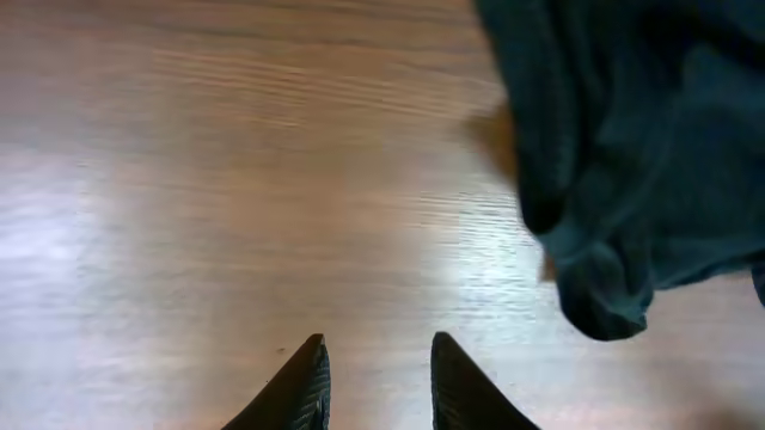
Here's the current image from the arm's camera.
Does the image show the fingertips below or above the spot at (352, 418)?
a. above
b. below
a
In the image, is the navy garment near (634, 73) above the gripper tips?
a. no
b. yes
b
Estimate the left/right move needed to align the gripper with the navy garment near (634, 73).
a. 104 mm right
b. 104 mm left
a
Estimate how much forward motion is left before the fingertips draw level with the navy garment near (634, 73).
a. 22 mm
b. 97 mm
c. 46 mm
b
